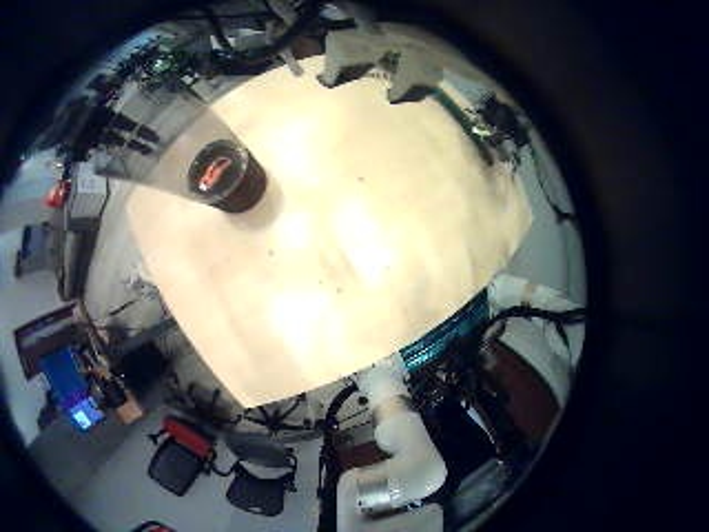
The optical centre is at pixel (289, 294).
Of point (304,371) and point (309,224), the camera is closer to point (309,224).
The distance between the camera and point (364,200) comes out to 0.258 metres.
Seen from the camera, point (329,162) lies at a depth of 0.252 metres.
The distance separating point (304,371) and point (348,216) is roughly 0.338 metres.
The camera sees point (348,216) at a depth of 0.271 metres.
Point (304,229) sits 0.290 metres from the camera.
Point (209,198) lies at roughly 0.199 metres from the camera.
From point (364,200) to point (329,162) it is 0.098 metres.
